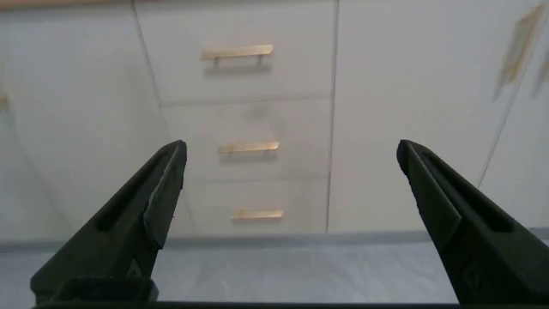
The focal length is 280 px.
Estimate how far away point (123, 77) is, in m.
0.667
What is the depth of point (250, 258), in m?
0.972
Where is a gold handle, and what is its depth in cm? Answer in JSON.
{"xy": [258, 51], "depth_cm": 62.4}
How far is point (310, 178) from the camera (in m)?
0.840
